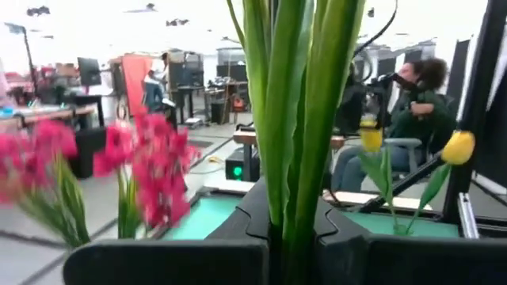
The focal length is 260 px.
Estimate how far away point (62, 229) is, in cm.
34.2
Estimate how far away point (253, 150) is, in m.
2.033
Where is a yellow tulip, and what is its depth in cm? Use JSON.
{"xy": [458, 150], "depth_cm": 34.8}
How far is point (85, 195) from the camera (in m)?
2.884
